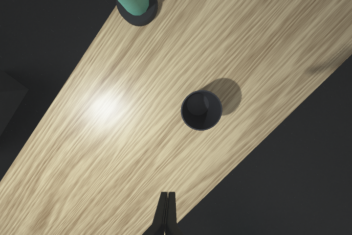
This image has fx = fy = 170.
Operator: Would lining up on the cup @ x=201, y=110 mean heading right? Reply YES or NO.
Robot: YES.
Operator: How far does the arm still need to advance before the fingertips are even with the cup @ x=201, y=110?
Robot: Roughly 32.1 cm.
